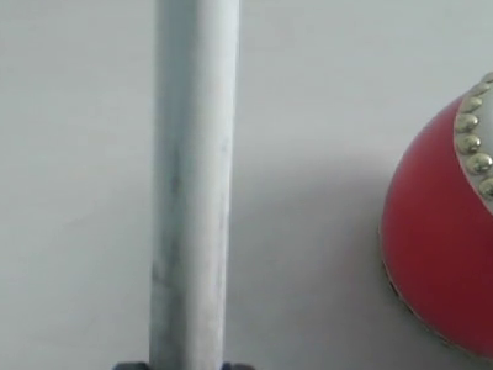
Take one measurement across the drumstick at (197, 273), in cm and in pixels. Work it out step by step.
Physical size ≈ 1.4 cm
Opposite edges: (151, 272), (224, 274)
Size in the image = sqrt((224 - 151)^2 + (274 - 272)^2) = 73 px
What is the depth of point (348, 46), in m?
0.43
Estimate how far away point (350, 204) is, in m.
0.36
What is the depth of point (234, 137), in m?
0.37
